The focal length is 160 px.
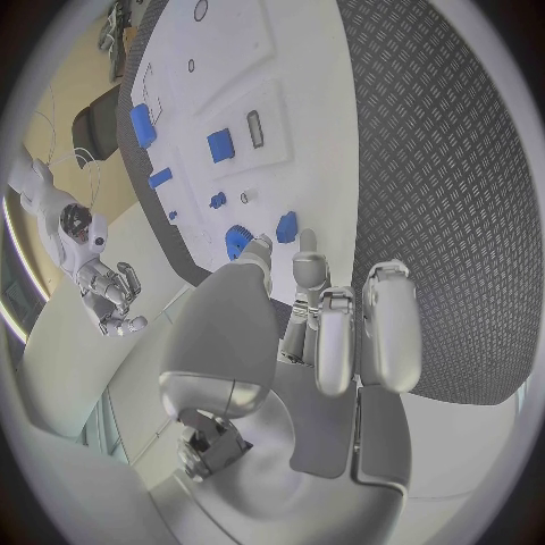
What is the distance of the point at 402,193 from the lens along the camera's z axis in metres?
0.08

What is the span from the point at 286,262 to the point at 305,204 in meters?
0.07

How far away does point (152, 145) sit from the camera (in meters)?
0.20

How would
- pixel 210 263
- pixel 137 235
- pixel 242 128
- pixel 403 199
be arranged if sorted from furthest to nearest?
1. pixel 137 235
2. pixel 210 263
3. pixel 242 128
4. pixel 403 199

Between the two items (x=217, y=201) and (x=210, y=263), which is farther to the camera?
(x=210, y=263)

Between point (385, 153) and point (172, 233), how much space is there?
51.5 cm

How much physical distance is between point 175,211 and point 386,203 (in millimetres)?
329

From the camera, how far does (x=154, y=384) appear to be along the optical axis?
852 mm

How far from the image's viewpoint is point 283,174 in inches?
4.68

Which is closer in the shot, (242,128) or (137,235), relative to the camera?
(242,128)

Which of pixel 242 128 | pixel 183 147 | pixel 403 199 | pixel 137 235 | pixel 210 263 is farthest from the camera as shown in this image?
pixel 137 235

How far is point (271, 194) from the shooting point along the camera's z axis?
13.8 cm

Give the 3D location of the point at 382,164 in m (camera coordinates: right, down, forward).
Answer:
(0.076, -0.063, 0.082)

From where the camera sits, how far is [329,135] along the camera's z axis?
83mm

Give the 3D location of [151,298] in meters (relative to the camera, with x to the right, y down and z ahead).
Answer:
(-1.269, 0.183, 1.278)

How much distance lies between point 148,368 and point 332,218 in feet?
5.02

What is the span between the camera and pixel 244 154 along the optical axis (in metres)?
0.12

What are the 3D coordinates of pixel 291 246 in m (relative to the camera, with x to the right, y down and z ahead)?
(0.018, -0.025, 0.164)

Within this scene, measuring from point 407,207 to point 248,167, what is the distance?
135mm

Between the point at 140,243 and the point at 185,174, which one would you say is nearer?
the point at 185,174

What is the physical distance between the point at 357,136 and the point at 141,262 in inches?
66.02

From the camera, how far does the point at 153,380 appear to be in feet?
2.85

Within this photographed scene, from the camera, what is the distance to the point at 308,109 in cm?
7.9
